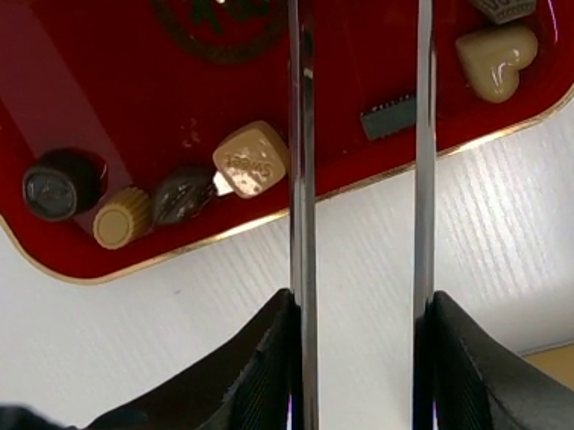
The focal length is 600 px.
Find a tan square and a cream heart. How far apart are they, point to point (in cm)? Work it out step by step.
Tan square: at (249, 158), depth ~ 23.0 cm
Cream heart: at (492, 53), depth ~ 21.1 cm
Offset across the image ~ 9.6 cm
Depth offset = 23.0 - 21.1 = 1.9 cm
Straight-line distance = sqrt(offset across the image**2 + depth offset**2) = sqrt(9.6**2 + 1.9**2) = 9.8 cm
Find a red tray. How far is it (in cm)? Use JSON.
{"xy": [64, 52], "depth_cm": 23.2}
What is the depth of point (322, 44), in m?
0.224
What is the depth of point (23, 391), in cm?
29.7
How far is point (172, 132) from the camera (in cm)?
24.2
